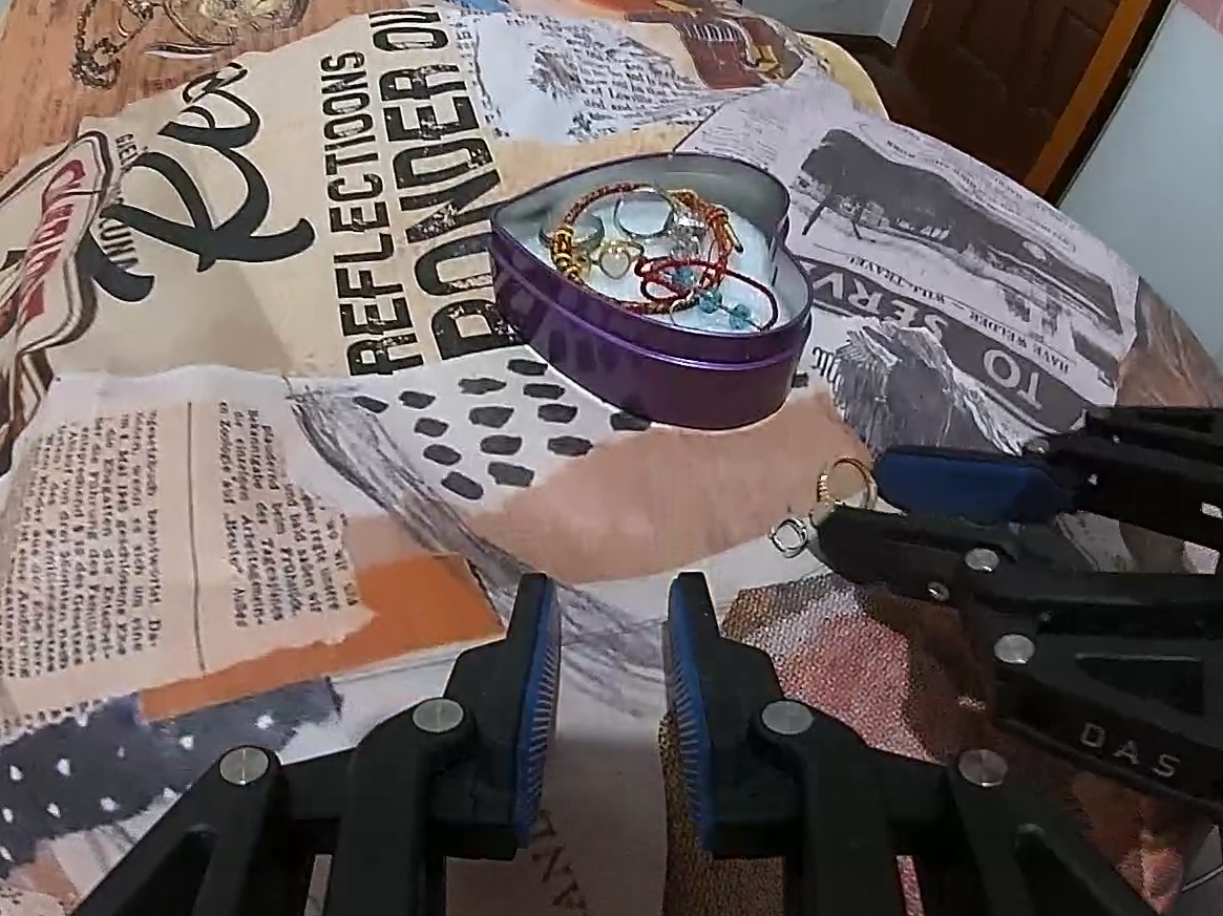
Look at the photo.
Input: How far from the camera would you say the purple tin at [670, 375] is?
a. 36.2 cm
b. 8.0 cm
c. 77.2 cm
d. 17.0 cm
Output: d. 17.0 cm
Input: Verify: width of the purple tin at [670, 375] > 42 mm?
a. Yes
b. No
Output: a. Yes
